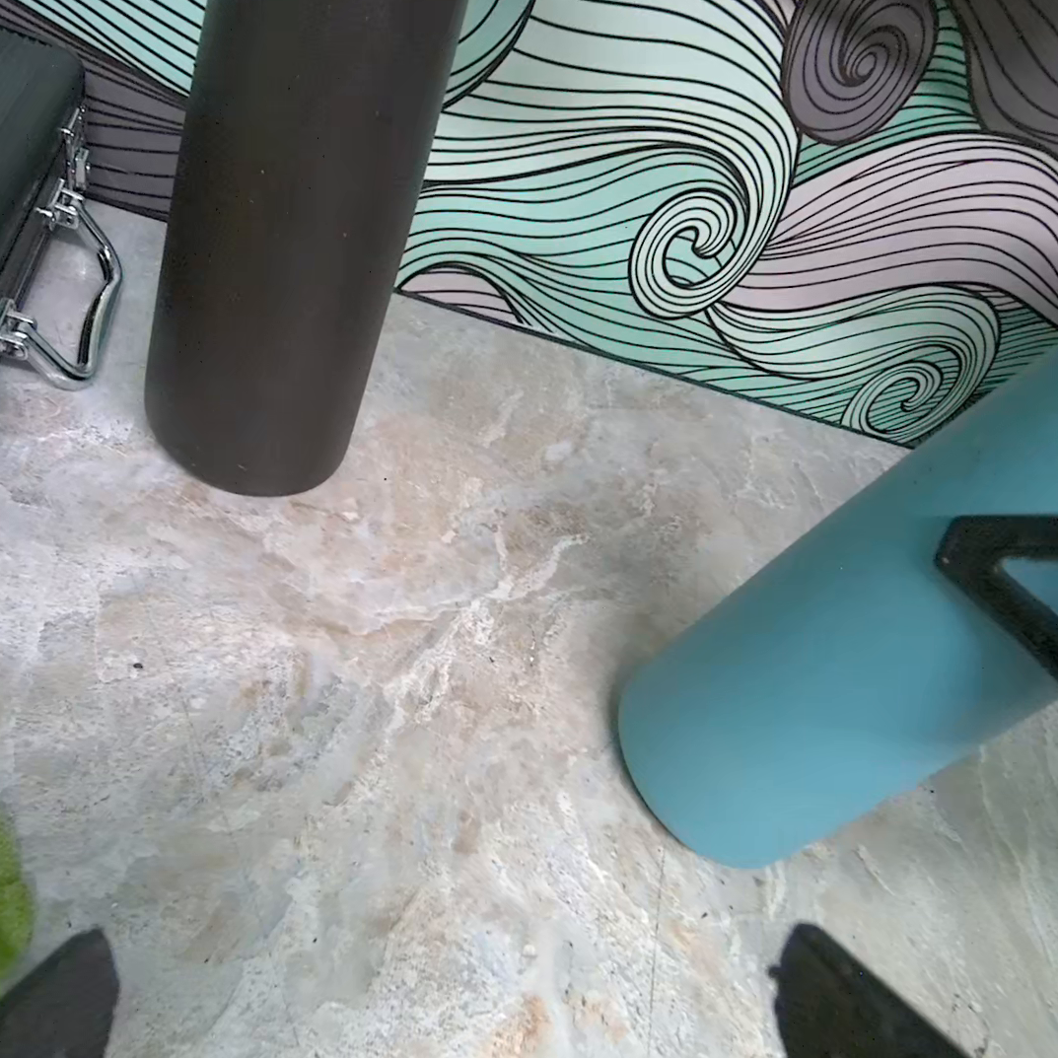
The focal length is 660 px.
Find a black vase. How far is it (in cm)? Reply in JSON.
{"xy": [321, 65], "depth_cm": 20.6}
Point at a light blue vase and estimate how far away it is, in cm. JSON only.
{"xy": [841, 677], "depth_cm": 22.9}
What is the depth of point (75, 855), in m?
0.216
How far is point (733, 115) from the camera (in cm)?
48.1
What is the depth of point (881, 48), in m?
0.462
